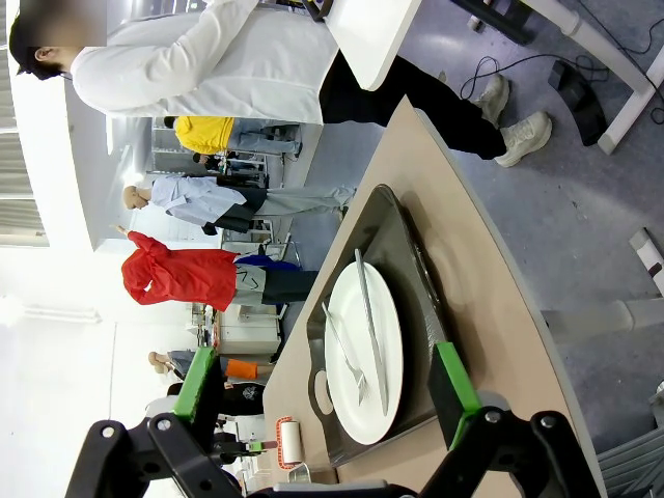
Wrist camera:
Prompt: Are the camera and point (184, 188) separated by more than 5 m?
Response: nope

Prompt: Are the camera and point (74, 103) separated by more than 1 m?
Response: yep

Prompt: Are the camera and point (75, 55) separated by more than 0.3 m?
Response: yep

